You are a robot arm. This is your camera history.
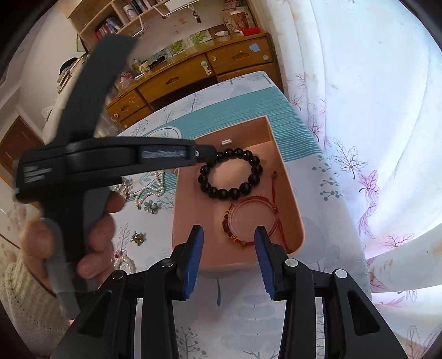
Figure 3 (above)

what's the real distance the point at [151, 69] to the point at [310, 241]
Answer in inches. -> 60.0 in.
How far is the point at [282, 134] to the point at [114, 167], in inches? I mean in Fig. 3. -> 9.7 in.
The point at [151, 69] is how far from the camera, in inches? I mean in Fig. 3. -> 40.1 in.
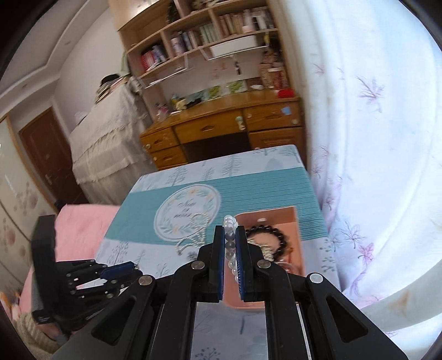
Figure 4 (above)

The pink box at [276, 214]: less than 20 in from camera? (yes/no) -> Yes.
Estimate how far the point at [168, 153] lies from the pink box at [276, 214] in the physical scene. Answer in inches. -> 45.5 in.
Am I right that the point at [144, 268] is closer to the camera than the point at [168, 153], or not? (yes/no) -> Yes.
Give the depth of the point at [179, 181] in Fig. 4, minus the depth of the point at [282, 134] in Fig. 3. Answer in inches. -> 13.2 in.
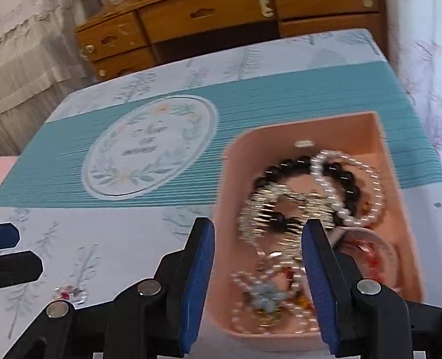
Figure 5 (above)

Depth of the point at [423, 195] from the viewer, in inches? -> 8.8 in.
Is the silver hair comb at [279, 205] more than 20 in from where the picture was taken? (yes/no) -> No.
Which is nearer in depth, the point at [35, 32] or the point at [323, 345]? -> The point at [323, 345].
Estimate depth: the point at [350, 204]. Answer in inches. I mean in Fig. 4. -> 13.6 in.
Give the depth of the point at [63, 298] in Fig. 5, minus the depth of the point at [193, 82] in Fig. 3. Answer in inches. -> -22.9 in.
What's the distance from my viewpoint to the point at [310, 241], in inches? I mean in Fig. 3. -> 6.4 in.
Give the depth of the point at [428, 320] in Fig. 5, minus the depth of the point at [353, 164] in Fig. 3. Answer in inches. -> -9.5 in.
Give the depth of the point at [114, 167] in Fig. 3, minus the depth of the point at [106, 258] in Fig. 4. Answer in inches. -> -13.1 in.
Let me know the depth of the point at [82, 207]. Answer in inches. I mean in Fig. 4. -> 41.5 in.
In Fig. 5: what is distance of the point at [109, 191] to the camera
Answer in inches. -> 14.3 in.
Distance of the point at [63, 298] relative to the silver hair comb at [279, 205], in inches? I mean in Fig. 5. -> 9.0 in.
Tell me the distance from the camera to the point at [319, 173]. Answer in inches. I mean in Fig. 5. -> 9.7 in.
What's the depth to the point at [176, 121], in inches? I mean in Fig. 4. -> 42.7 in.
